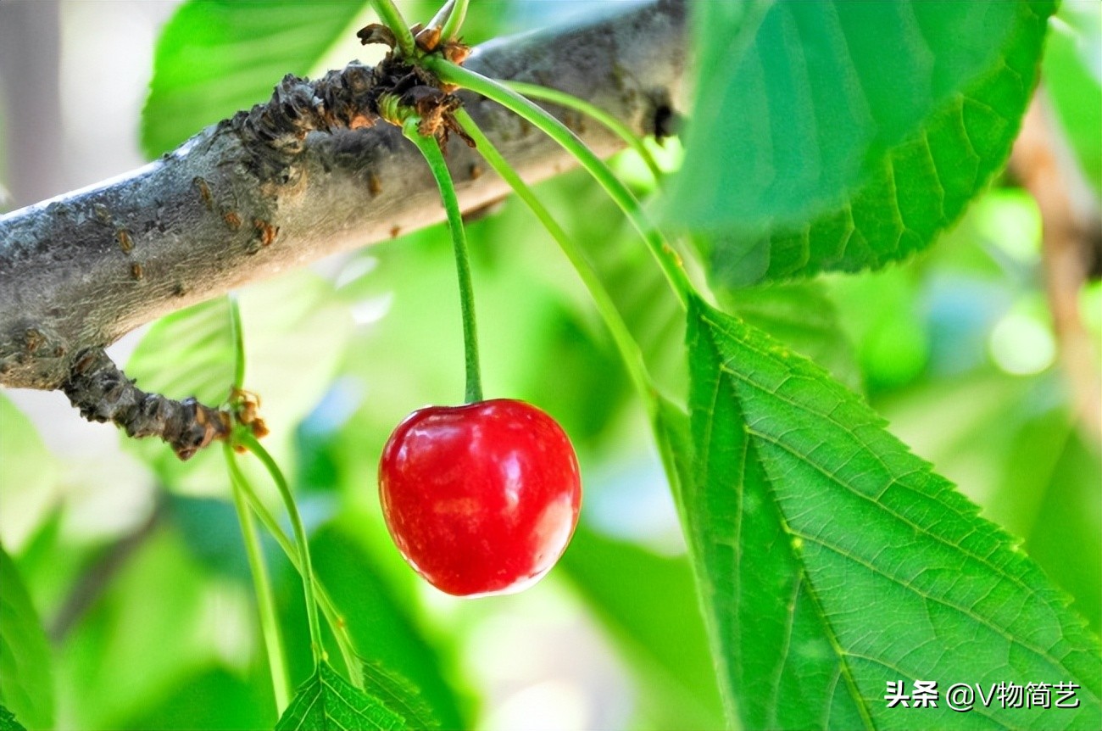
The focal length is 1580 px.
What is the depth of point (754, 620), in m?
0.16
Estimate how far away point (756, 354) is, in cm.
16.9
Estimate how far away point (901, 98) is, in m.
0.13
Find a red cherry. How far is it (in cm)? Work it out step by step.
Pixel: (481, 494)
Edges: (379, 463), (576, 522)
Size in the image = sqrt((576 - 379)**2 + (522 - 463)**2) = 206 px
True size ~ 2.2 cm
Depth = focal length * true size / size in the image = 1580 * 2.2 / 206 = 16.9 cm
